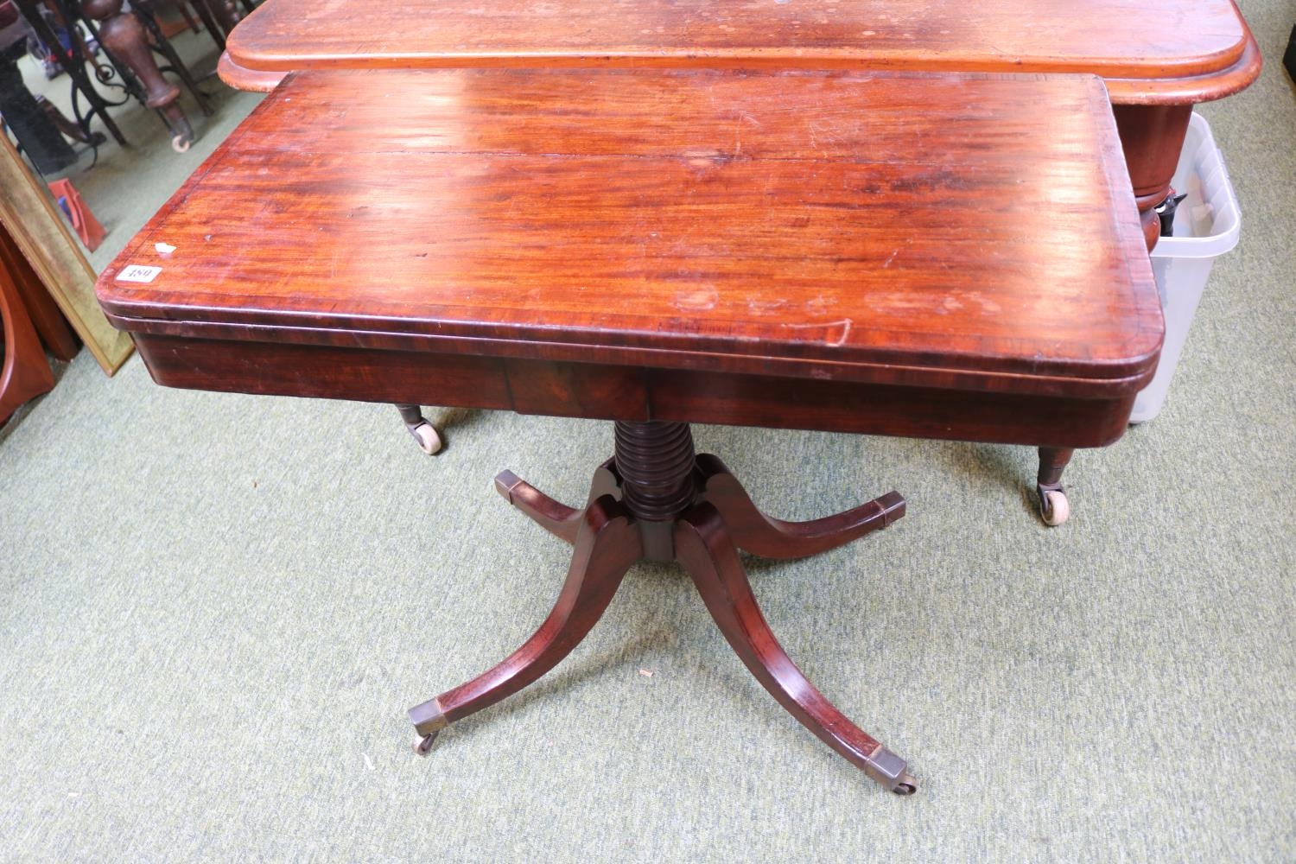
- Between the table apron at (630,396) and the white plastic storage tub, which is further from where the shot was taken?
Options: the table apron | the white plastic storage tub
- the white plastic storage tub
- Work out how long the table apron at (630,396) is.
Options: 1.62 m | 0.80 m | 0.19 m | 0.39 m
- 0.80 m
